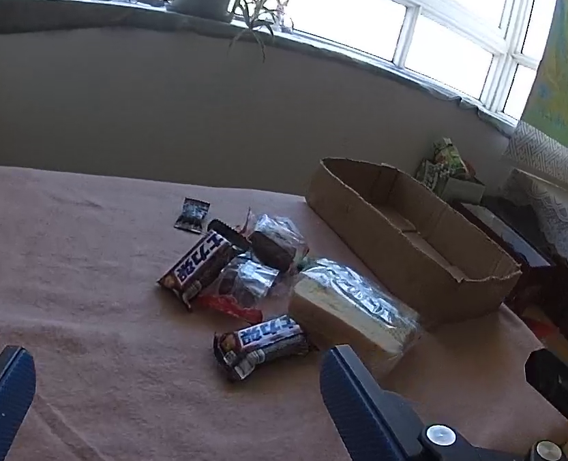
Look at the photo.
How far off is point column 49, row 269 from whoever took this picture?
I'd estimate 29.3 cm.
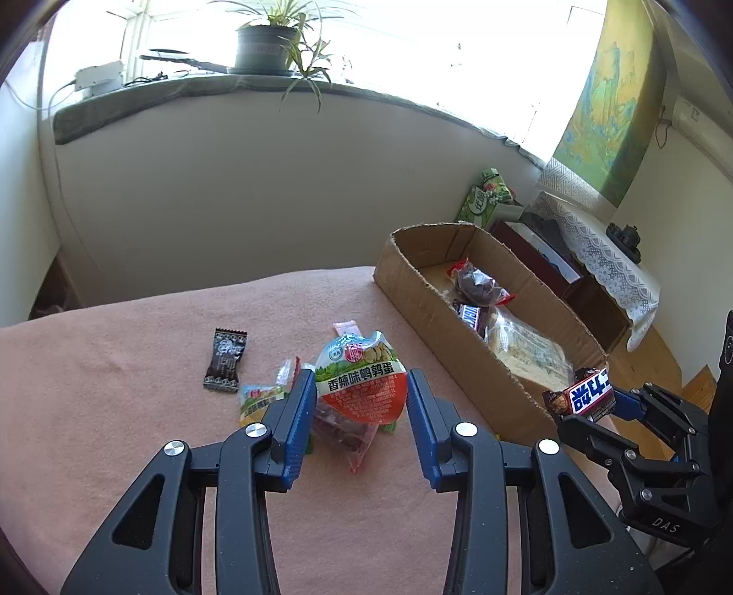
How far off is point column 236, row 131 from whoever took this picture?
I'd estimate 44.2 cm.
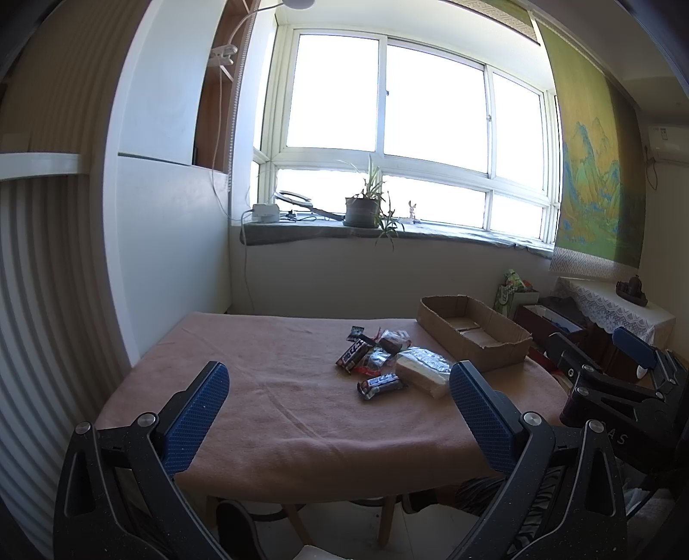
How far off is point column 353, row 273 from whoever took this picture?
I'd estimate 101.3 cm.
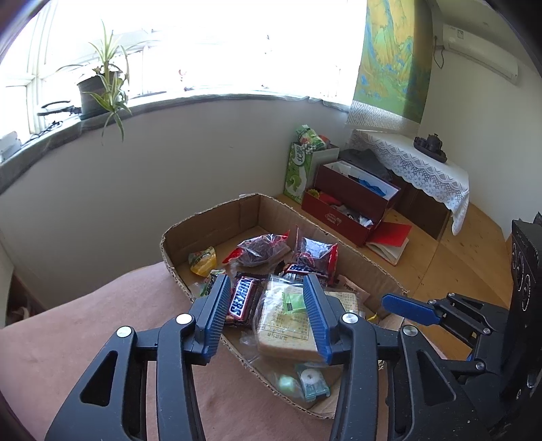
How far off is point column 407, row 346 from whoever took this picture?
I'd estimate 5.4 cm.
